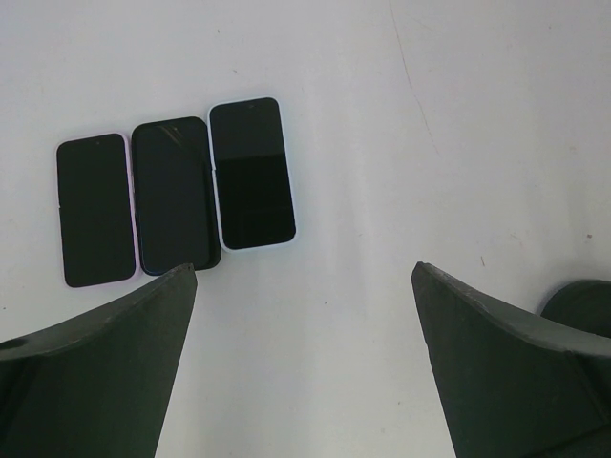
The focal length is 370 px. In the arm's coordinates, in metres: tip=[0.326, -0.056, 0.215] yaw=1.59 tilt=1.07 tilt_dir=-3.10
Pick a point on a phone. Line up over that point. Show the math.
Phone: pixel (253, 196)
Going straight down, the gripper lands at: (315, 291)
Error right in the picture ≈ -0.059 m
Error up in the picture ≈ 0.091 m
Picture right, in the arm's axes = (cos(yaw), sin(yaw)) = (cos(1.59), sin(1.59)) = (-0.019, 1.000)
Picture up, in the arm's axes = (-sin(yaw), cos(yaw)) = (-1.000, -0.019)
Move = error right * picture right + error up * picture up = -0.059 * (-0.019, 1.000) + 0.091 * (-1.000, -0.019) = (-0.090, -0.061) m
Target = tip + move = (0.326, -0.056) + (-0.090, -0.061) = (0.236, -0.117) m
Length of the move = sqrt((-0.090)^2 + (-0.061)^2) = 0.109 m
Lined up already (within 0.02 m)? 0.109 >= 0.02, so no
